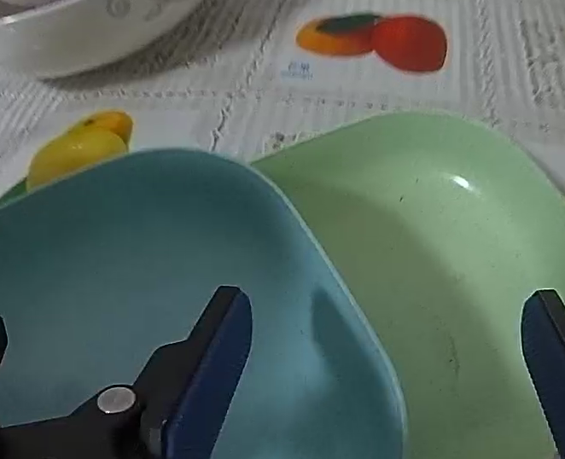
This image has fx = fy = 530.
Which is closer to where the photo was taken from, the spot at pixel (43, 208) or the spot at pixel (272, 119)?
the spot at pixel (43, 208)

Tell me the distance between the camera and the spot at pixel (425, 203).
21.1 centimetres

In terms of distance to the camera, which is greater: the spot at pixel (378, 31) or the spot at pixel (144, 170)?
the spot at pixel (378, 31)

How far back from the lens is the spot at pixel (26, 380)?
16.0 centimetres

Give me the depth of the spot at pixel (30, 136).
26.2 centimetres

